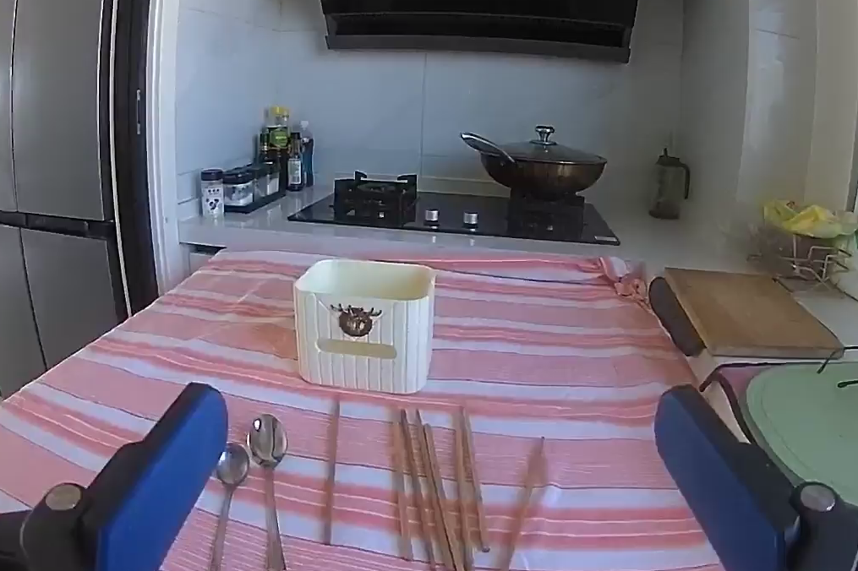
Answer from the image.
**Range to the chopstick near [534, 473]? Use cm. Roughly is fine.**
Somewhere near 47 centimeters.

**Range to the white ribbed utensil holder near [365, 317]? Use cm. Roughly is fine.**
Somewhere near 58 centimeters.

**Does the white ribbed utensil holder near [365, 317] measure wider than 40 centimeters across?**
no

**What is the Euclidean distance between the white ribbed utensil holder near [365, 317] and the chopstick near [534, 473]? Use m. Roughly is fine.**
About 0.25 meters.

